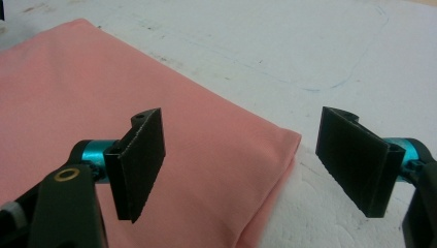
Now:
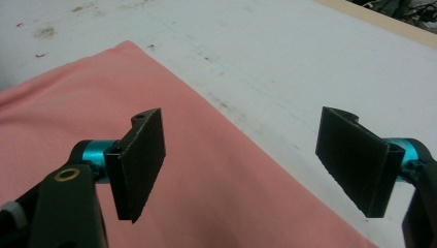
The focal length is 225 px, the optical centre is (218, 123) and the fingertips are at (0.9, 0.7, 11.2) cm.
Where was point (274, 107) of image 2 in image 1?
[209, 54]
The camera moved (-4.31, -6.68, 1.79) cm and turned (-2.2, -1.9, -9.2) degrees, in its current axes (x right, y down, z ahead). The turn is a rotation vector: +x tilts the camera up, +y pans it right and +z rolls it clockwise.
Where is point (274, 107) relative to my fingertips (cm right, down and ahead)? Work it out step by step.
Match in image 1: (209, 54)
Lens distortion: small
Corrected for the turn = (209, 54) rotated by (2.2, 1.9, 9.2) degrees = (228, 45)
Disparity in y = 45 - 107 = -62 px
Pixels from centre = 45 - 123 = -78 px
Depth = (focal length × move down - pixels from centre × move ahead) / disparity = (225 × (-6.68) - (-78) × 1.79) / (-62) = (-1503 - (-139.62)) / (-62) = -1363.38 / (-62) = 22.0 cm
Right of the camera = (x - centre x) × depth / focal length = (274 - 218) × 22.0 / 225 = 5.5 cm
Down from the camera = (y - centre y) × depth / focal length = (107 - 123) × 22.0 / 225 = -1.6 cm
From the fingertips = (right, down, depth) - fingertips = (5.5, -1.6, 22.0) - (0.9, 0.7, 11.2) = (4.6, -2.3, 10.8) cm
Would closing now pinch that exact spot? no
